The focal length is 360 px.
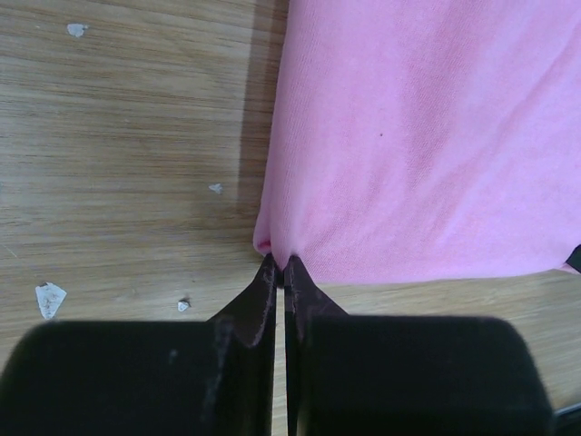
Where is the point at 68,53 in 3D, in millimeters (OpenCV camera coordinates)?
(-60, -45, 94)

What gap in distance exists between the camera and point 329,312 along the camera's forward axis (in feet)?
0.29

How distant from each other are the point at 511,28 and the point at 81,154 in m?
0.16

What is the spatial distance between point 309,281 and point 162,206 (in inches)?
2.24

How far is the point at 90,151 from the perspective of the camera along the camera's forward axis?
10.8 cm

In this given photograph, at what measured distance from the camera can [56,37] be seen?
0.09 m

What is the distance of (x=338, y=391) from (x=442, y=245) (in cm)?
16.2

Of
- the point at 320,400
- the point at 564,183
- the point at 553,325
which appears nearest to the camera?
the point at 320,400

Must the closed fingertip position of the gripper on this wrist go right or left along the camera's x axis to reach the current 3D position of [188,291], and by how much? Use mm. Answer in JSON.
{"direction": "left", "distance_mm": 39}

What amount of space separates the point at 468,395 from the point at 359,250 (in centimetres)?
13.0

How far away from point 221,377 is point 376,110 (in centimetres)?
11.9

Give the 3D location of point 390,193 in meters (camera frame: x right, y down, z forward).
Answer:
(0.042, -0.011, 0.151)

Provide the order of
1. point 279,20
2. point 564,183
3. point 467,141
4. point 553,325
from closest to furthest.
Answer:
point 279,20 → point 467,141 → point 564,183 → point 553,325

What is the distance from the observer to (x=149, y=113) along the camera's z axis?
10.8cm

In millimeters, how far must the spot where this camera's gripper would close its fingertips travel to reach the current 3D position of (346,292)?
46

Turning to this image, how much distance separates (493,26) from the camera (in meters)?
0.13

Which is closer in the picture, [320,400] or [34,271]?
[320,400]

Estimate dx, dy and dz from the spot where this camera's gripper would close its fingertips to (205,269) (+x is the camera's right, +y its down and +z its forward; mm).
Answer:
(-31, 1, -7)

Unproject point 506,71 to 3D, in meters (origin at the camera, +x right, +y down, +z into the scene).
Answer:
(0.086, -0.060, 0.142)

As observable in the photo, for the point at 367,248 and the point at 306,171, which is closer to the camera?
the point at 306,171

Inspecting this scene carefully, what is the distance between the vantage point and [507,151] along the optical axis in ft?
0.53

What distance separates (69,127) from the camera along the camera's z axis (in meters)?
0.10

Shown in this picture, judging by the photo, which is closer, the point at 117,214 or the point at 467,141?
the point at 117,214

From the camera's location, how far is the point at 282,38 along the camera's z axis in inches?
4.39

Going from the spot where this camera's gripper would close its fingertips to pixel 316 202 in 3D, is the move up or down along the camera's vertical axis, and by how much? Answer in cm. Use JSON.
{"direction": "up", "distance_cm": 2.5}

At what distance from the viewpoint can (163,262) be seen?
135 millimetres

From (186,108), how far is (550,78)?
0.15m
